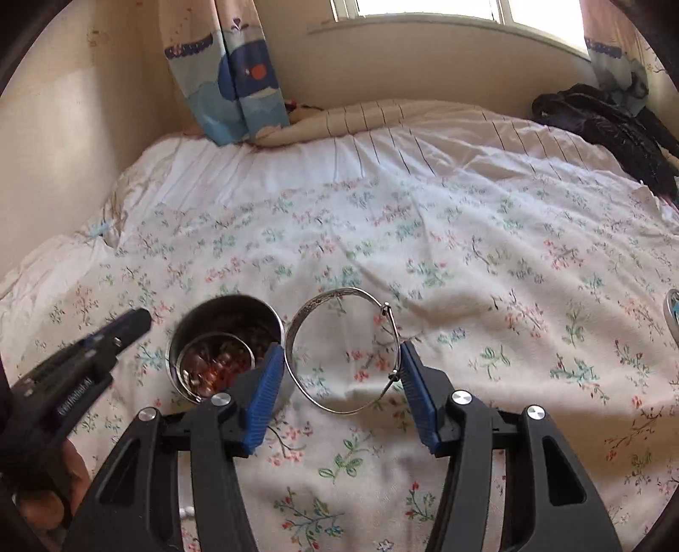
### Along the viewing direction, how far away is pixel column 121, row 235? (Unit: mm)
424 mm.

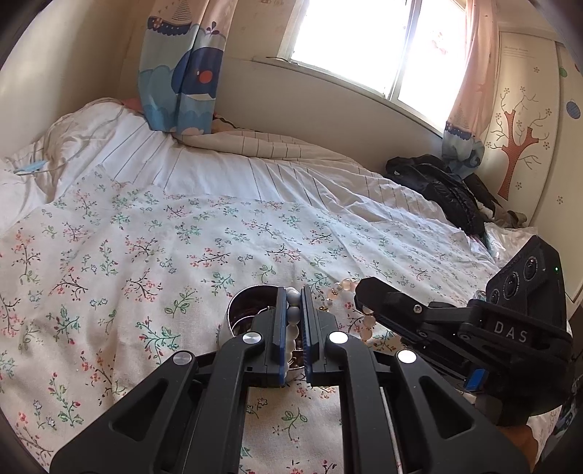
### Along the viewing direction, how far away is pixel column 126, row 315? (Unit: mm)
174 mm.

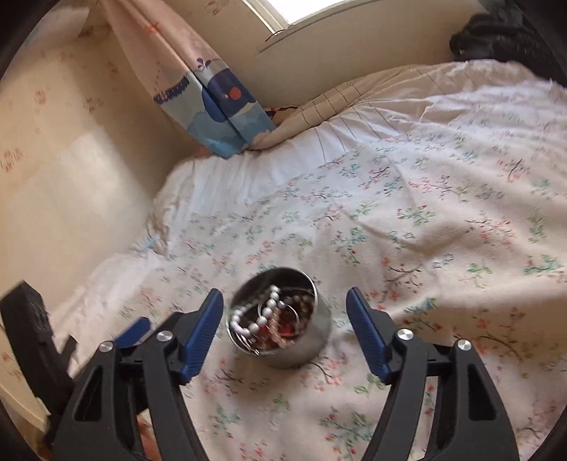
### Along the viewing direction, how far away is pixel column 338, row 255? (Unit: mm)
243 mm.

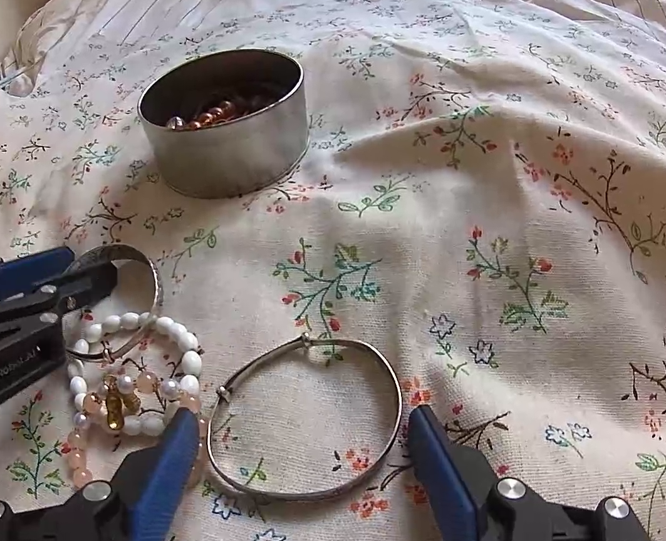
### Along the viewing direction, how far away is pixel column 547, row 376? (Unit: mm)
120 mm.

